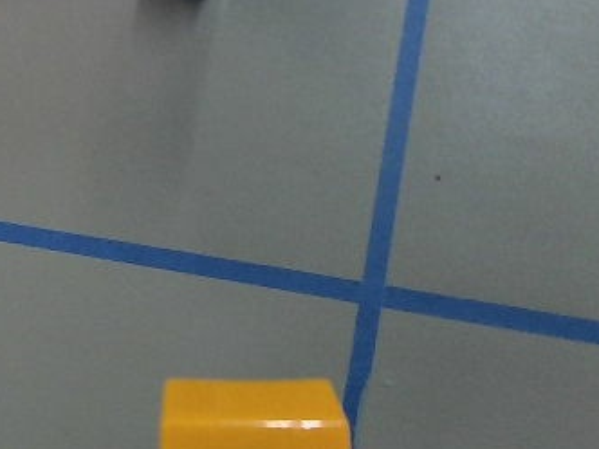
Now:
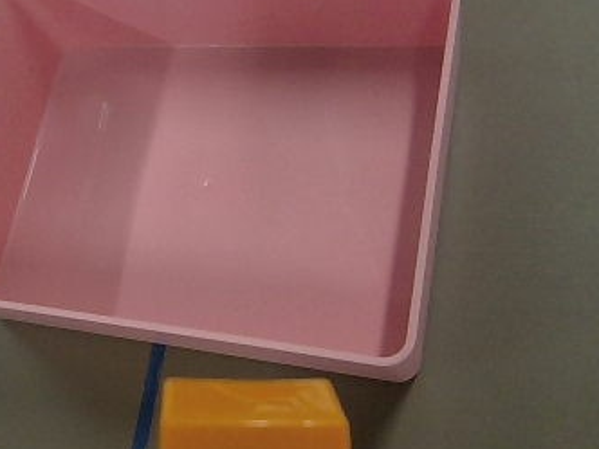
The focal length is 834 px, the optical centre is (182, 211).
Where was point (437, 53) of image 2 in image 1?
out of view
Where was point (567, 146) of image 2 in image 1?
out of view
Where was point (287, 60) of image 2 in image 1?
out of view
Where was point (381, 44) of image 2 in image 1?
out of view
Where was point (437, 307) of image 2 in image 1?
out of view
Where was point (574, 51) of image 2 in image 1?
out of view
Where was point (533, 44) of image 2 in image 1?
out of view
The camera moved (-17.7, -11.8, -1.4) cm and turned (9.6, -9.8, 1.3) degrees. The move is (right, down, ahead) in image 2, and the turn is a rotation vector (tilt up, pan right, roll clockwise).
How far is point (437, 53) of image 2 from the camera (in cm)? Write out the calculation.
Same point in image 1: out of view, so can't triangulate
Estimated depth ~ 54.7 cm
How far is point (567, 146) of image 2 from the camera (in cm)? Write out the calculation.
Same point in image 1: out of view, so can't triangulate
Estimated depth ~ 49.7 cm
